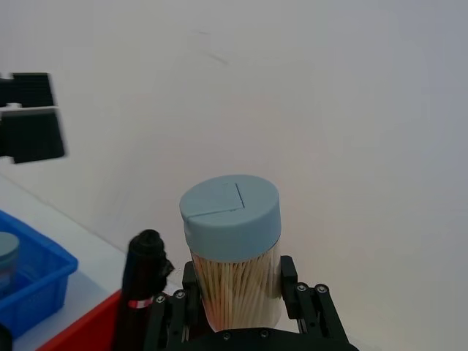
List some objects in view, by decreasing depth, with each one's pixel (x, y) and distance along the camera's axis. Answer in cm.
blue plastic basket: [44, 268], 37.4 cm
red plastic basket: [93, 331], 30.6 cm
black bottle: [148, 268], 29.0 cm

